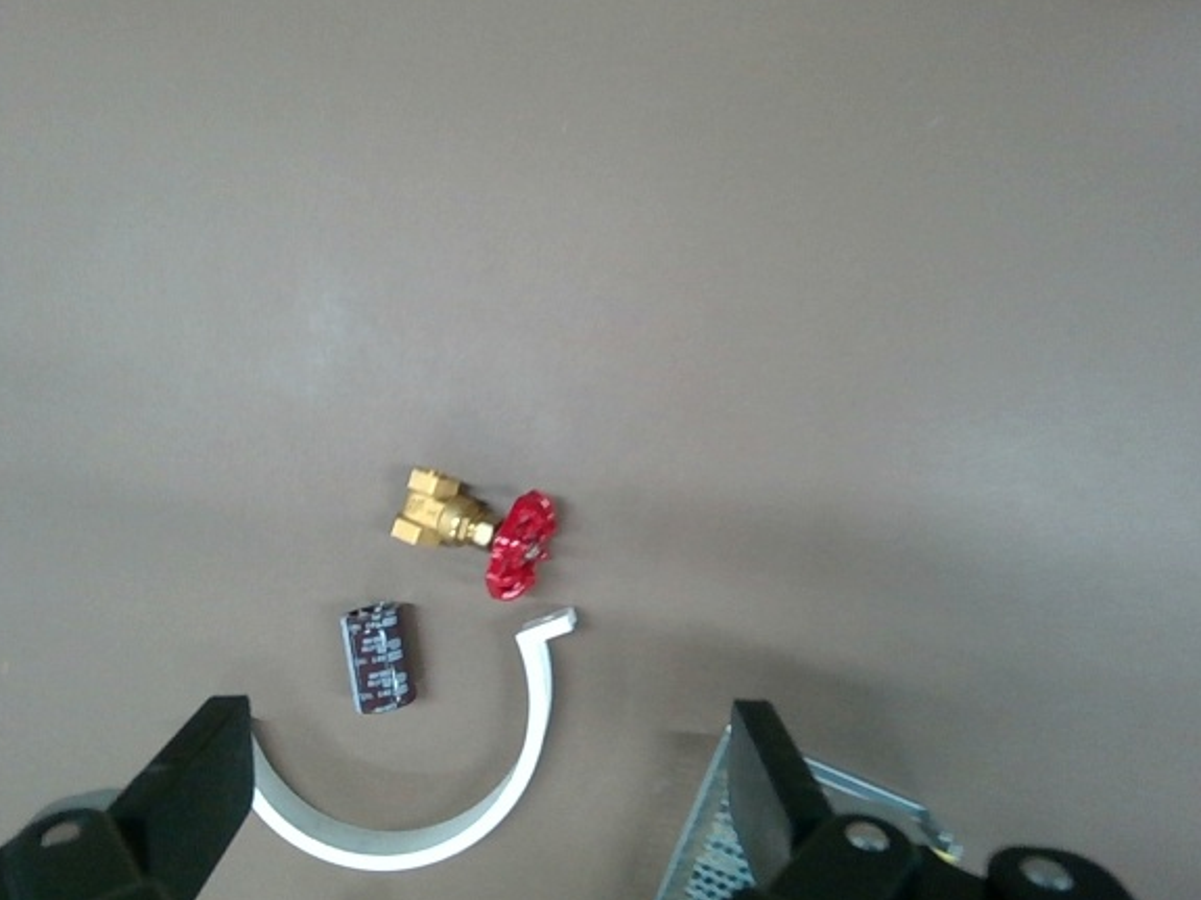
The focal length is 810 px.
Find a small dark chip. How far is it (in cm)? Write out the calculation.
Position in the image: (379, 658)
Edge pixels: (373, 605), (382, 713)
Size in the image = √((382 − 373)² + (713 − 605)²) = 108 px
Actual size ≈ 5.0 cm
Depth = focal length × actual size ÷ size in the image = 810 × 5.0 ÷ 108 = 37.5 cm
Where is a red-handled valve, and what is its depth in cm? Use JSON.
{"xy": [485, 531], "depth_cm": 37.3}
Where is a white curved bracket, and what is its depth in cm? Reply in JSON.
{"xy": [479, 813], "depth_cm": 38.5}
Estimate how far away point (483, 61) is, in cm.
40.1
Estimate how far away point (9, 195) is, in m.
0.421
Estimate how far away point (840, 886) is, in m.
0.094
